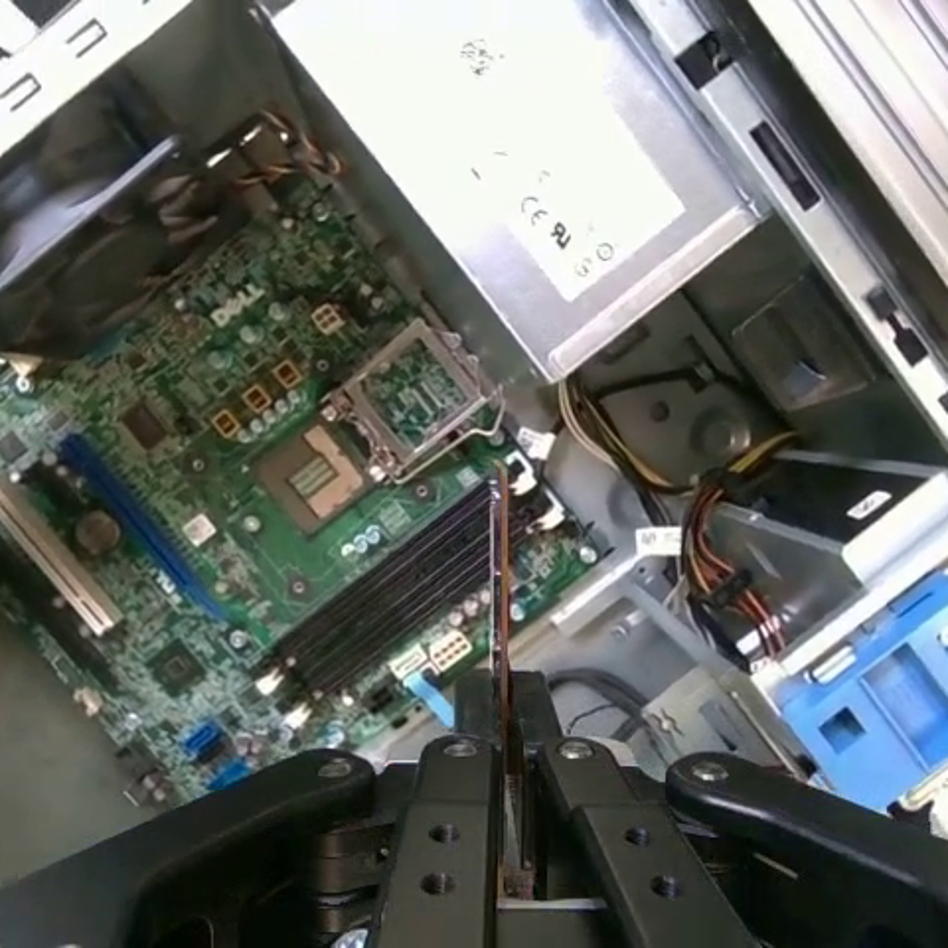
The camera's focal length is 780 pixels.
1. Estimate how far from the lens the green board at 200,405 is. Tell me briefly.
About 36.5 centimetres from the camera.
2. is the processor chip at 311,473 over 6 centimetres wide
no
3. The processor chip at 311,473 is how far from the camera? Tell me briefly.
Maybe 36.8 centimetres.
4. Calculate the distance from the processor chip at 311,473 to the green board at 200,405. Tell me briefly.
I get 6.0 centimetres.
